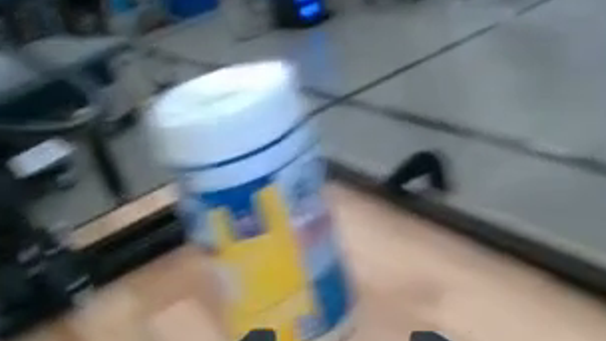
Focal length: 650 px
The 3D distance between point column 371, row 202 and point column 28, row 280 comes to 0.37 metres.
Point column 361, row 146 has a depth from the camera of 3.00 metres.
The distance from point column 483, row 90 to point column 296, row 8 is 2.37 metres.
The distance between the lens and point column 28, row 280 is 0.65 metres.
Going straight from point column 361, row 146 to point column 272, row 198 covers 2.58 metres.
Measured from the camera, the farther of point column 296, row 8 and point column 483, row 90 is point column 296, row 8.
